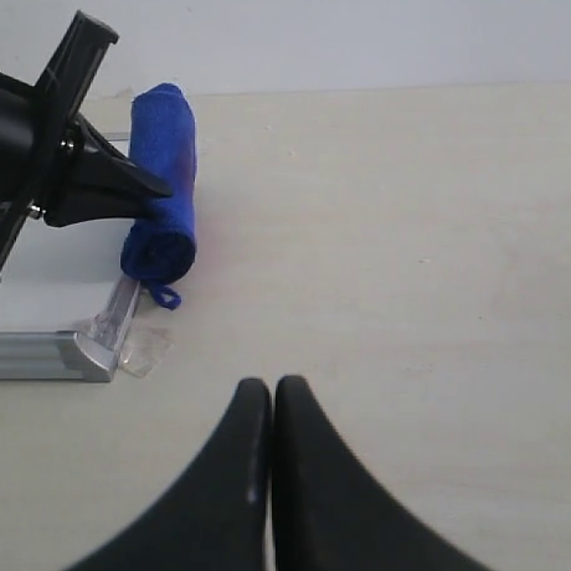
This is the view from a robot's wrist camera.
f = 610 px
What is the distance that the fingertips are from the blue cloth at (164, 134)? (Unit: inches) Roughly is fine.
About 14 inches

